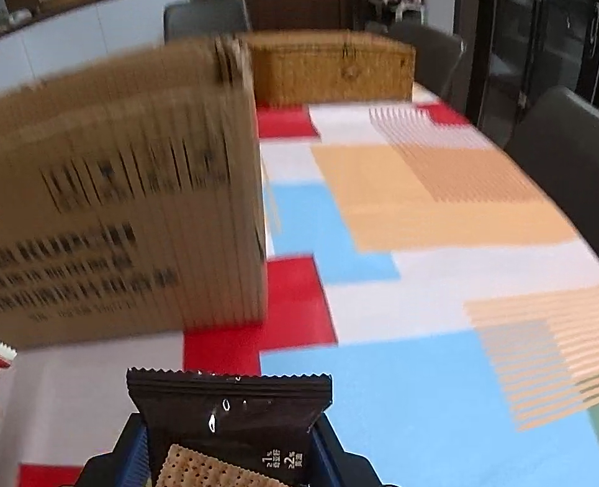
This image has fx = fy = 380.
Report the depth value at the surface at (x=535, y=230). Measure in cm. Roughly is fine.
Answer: 34
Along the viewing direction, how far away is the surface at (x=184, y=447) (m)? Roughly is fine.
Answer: 0.10
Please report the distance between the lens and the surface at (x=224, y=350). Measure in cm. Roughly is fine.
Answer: 23
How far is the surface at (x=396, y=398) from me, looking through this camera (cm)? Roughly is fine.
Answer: 20
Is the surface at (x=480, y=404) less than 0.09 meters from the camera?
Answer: no
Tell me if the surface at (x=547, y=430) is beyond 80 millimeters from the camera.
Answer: yes
